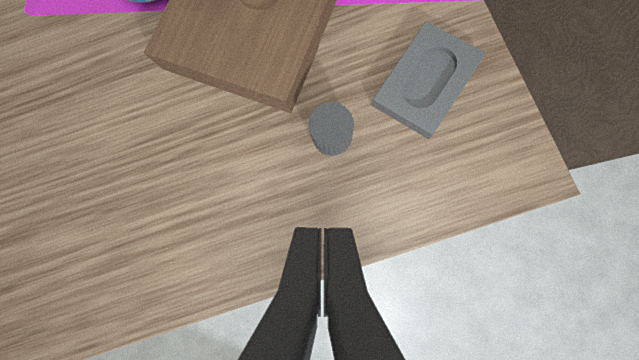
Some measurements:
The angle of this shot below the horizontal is 80 deg.
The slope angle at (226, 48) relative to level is 0 deg.
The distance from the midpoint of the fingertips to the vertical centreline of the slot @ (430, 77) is 15 cm.
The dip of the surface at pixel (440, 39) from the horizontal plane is 0 deg.
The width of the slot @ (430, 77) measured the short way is 3 cm.
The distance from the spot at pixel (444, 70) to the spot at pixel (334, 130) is 11 cm.
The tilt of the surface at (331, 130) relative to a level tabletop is 0 deg.
